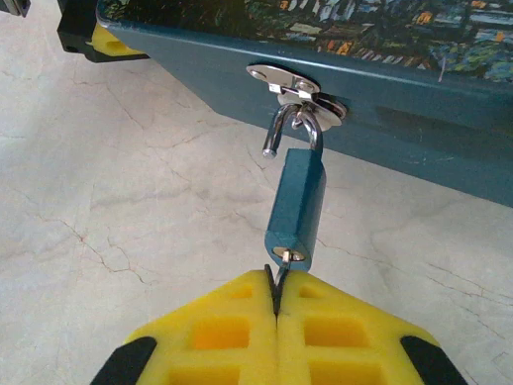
Q1. Where should a text box go to avoid covering the starry-night box at [404, 9], left or right?
A) left B) right
A1. A)

Q2. If a curtain were drawn across the photo starting from the left edge, would the starry-night box at [404, 9] be hidden before the centre is?
A) yes B) no
A2. B)

